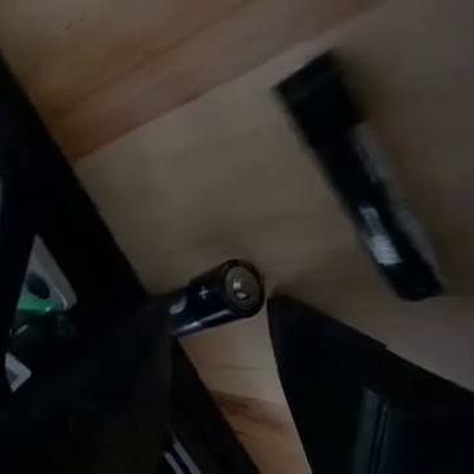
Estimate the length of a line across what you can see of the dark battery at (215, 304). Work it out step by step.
True span ≈ 1.3 cm
Edge pixels: (206, 273), (221, 324)
Span in pixels = √((221 − 206)² + (324 − 273)²) = 53 px
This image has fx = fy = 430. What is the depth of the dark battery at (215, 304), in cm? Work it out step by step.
Depth = focal length × true span ÷ span in pixels = 430 × 1.3 ÷ 53 = 10.5 cm
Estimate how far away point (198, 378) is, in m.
0.141
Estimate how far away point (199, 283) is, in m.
0.105
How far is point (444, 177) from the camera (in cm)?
6.2
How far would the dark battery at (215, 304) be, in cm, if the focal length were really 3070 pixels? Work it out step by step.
Depth = focal length × true span ÷ span in pixels = 3070 × 1.3 ÷ 53 = 75.3 cm
